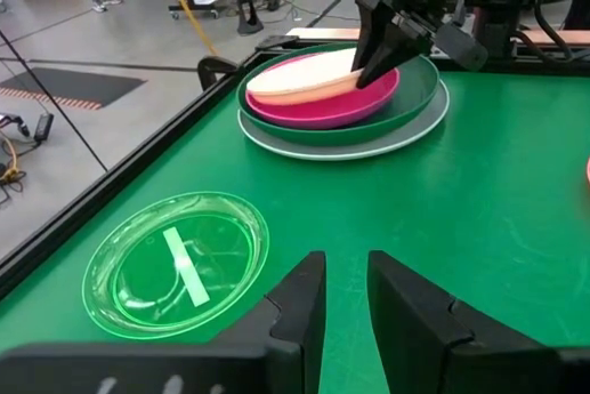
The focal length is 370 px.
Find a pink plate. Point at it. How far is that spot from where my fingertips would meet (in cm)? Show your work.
Where the fingertips would meet: pixel (346, 274), depth ≈ 11.0 cm
Pink plate: pixel (323, 114), depth ≈ 40.6 cm
Forward = object depth - fingertip depth = 40.6 - 11.0 = 29.6 cm
Right of the fingertips ≈ 0.2 cm
Down from the fingertips ≈ -12.3 cm
Total distance = √(forward² + right² + down²) = √(29.6² + 0.2² + (-12.3)²) = 32.1 cm
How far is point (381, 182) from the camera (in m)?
0.365
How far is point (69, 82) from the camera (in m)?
3.233
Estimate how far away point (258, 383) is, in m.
0.036
